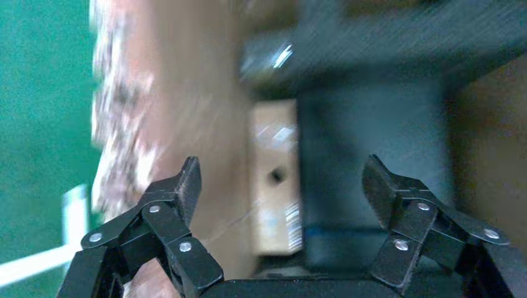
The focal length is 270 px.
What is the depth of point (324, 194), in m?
0.312
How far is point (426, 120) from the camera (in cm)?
29.5
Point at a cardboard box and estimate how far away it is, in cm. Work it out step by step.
Pixel: (276, 187)
Endpoints: (273, 101), (278, 255)
Size in the image = sqrt((278 - 273)**2 + (255 - 101)**2) = 154 px
True size ~ 18.2 cm
Distance = focal length * true size / size in the image = 270 * 18.2 / 154 = 31.9 cm
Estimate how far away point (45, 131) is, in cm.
37.3
